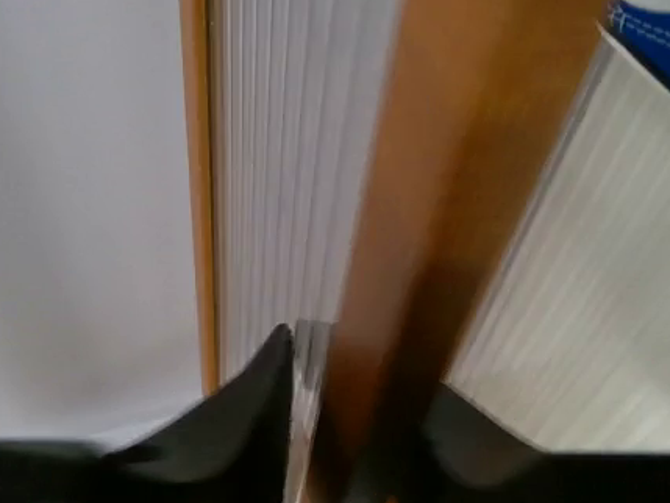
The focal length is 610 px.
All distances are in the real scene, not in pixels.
[request] How far apart, point to point, are the point at (389,317) and the point at (427,86)?
[reply] 3.0 centimetres
[request] How far apart, point to point, are the point at (374,186) and the point at (0,445)?
[reply] 5.6 centimetres
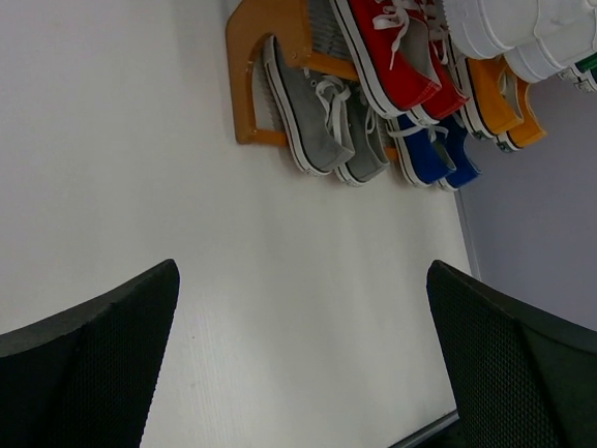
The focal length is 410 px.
[request] How far apart, point to point, are the point at (51,301) and the point at (33,372)?
[reply] 39.0 centimetres
[request] How far apart, point to point, are the point at (171,400) and the point at (80,237)?
[reply] 20.0 centimetres
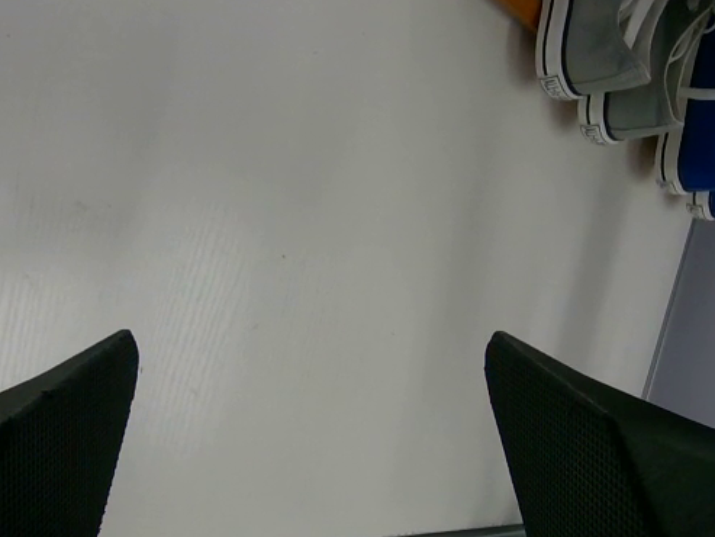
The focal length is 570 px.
[request] How far apart, point to point, are the point at (334,337) and the point at (353,234)?
[reply] 7.9 centimetres
[request] How far apart, point to point, are the point at (419,456) and the point at (277,290)?
[reply] 22.2 centimetres
